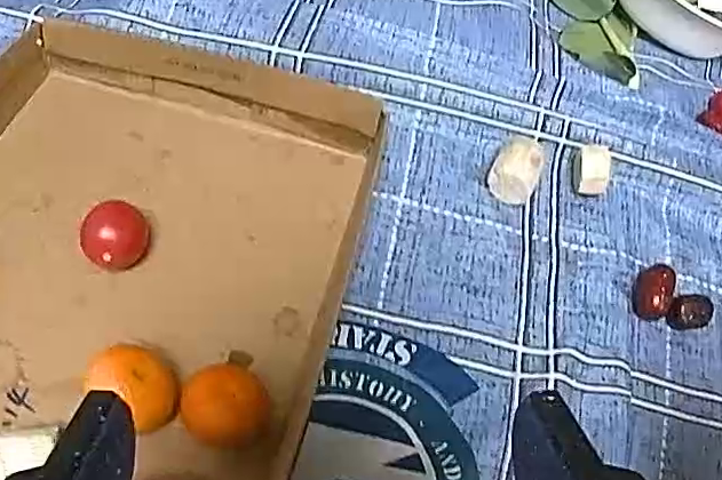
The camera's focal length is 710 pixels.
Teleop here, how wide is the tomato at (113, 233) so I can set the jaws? around 3.2 centimetres
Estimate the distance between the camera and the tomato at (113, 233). around 29.3 centimetres
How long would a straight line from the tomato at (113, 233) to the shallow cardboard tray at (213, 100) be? around 11.3 centimetres
